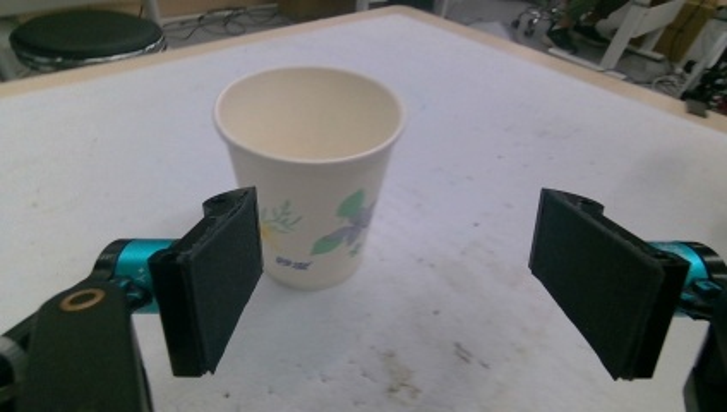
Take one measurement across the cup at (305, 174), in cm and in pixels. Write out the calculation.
True size: about 5.7 cm
Edges: (228, 150), (376, 196)
Size in pixels = sqrt((376 - 228)^2 + (196 - 150)^2) = 155 px
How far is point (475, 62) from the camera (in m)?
0.424
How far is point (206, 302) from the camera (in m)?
0.074
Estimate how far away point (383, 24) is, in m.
0.489
